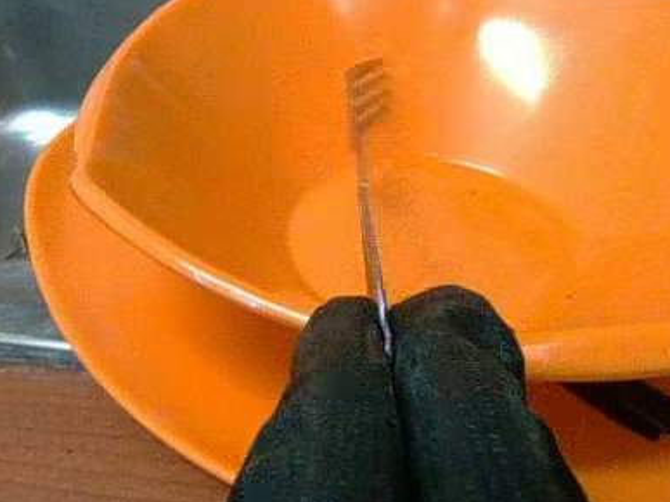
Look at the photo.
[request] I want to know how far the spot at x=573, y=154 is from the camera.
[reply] 23.5 centimetres
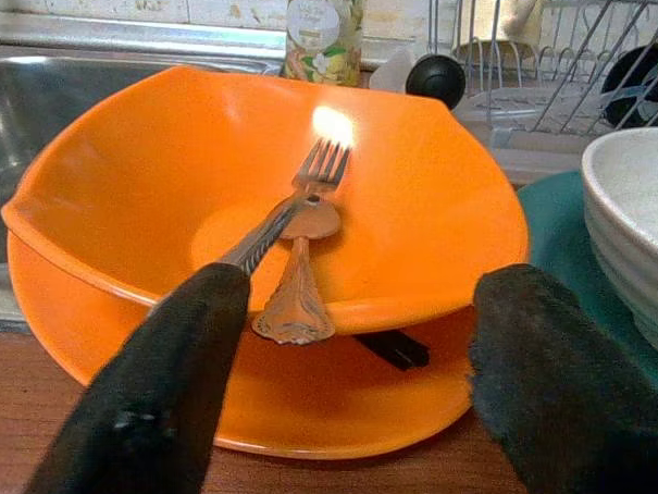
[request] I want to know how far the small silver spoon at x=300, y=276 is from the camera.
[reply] 16.0 centimetres
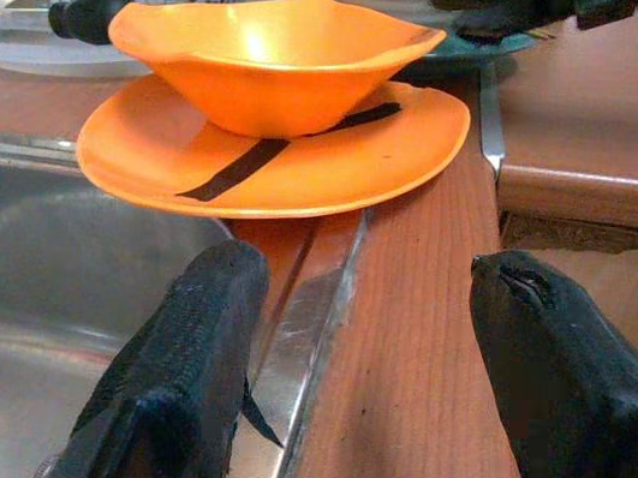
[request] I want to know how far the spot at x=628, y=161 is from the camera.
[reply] 30.2 centimetres
